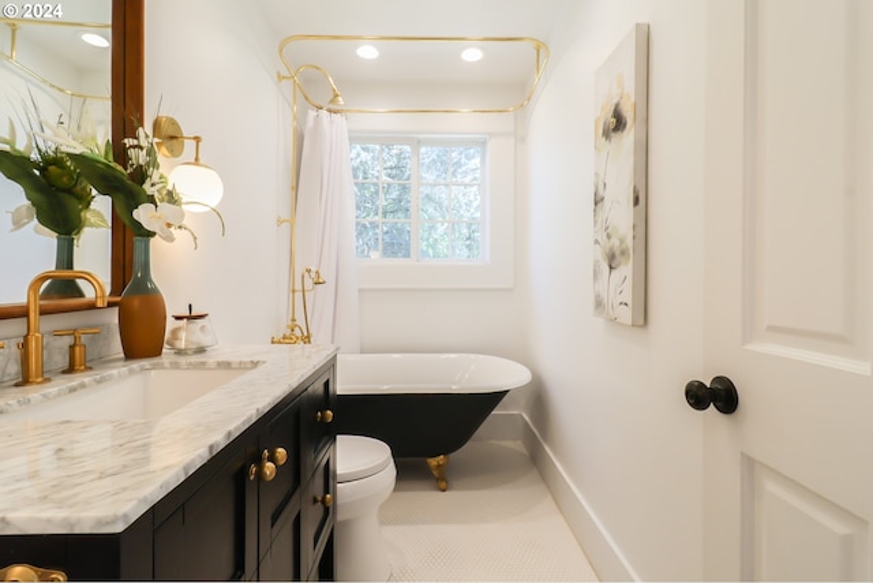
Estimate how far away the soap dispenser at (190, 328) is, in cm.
120.1
